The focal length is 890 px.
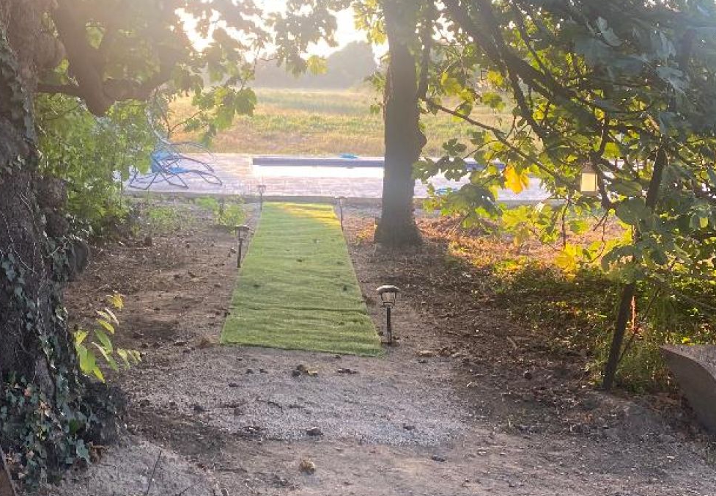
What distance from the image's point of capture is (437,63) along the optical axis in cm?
851

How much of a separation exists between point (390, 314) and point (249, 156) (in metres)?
17.8

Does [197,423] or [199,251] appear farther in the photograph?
[199,251]

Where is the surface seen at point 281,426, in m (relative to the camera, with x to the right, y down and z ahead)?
(-0.49, 1.15, 5.74)

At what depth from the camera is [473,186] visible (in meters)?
5.64

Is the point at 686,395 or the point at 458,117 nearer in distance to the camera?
the point at 686,395

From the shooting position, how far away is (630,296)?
6495 mm

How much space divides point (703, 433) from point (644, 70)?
2.64 meters

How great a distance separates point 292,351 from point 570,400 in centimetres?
243

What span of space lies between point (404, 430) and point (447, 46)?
3861 mm

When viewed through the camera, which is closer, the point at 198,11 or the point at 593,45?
the point at 593,45

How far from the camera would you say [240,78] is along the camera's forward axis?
668 cm

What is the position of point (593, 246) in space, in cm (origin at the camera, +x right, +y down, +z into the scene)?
(305, -3, 1168)

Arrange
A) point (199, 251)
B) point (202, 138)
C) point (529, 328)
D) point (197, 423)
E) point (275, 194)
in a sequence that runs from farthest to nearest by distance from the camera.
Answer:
point (275, 194), point (199, 251), point (529, 328), point (202, 138), point (197, 423)

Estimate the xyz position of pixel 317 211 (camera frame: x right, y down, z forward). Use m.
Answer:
(-0.74, -0.66, 16.24)

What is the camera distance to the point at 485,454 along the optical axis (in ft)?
18.1

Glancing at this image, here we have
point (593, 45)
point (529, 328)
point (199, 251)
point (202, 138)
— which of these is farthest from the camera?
point (199, 251)

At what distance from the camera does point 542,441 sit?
19.2 ft

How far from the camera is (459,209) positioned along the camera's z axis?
613 centimetres

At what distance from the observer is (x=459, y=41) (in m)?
7.53

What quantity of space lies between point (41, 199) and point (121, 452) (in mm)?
1324

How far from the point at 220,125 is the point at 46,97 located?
2.80m

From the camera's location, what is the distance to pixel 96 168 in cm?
1112
